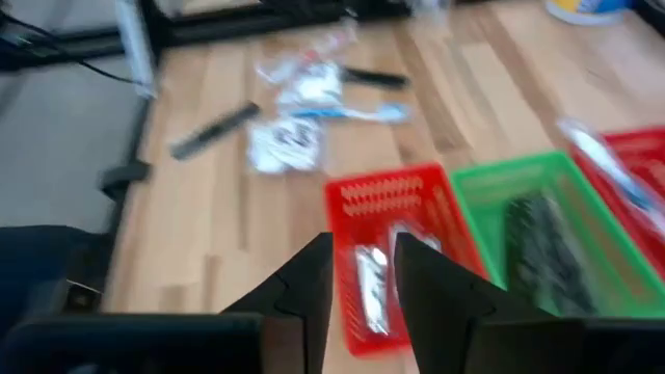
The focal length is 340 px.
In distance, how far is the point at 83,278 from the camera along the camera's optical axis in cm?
30.9

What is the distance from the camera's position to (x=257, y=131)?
40.3 cm

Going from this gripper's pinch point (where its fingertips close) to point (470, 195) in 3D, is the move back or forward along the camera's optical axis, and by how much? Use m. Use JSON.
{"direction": "forward", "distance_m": 0.218}

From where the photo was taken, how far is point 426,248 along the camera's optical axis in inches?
3.54

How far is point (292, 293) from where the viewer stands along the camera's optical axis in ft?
0.215

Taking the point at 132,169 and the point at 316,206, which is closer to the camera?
the point at 316,206

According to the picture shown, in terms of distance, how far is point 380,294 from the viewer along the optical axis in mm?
300

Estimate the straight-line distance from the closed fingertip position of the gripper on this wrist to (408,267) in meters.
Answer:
0.024

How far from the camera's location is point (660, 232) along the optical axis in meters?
0.295

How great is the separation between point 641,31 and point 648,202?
33.3 centimetres

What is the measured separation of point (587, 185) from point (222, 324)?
1.133 feet

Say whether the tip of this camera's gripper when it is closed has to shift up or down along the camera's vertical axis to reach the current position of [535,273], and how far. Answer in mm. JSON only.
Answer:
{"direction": "down", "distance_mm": 57}

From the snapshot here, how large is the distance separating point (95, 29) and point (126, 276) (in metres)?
0.467

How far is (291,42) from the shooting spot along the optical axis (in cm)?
53.4

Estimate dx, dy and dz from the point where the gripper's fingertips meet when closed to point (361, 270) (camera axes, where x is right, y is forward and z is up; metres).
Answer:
(0.017, 0.206, -0.059)

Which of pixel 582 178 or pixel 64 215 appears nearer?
pixel 582 178

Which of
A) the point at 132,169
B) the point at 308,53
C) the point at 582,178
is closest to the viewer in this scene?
the point at 582,178

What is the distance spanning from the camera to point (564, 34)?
0.486m

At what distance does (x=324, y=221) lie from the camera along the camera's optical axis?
356mm

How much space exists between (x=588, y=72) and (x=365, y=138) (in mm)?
315

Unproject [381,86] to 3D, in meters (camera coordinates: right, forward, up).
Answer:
(0.068, 0.459, 0.138)

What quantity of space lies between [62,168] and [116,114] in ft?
1.185

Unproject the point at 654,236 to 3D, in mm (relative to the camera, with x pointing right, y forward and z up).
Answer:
(288, 298, -43)

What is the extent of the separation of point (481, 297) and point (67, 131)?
2.116 meters

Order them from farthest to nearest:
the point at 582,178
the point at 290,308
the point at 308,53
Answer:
the point at 308,53 > the point at 582,178 > the point at 290,308

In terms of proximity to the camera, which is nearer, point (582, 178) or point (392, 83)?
point (582, 178)

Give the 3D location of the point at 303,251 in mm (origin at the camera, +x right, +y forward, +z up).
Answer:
(-7, 88, -17)
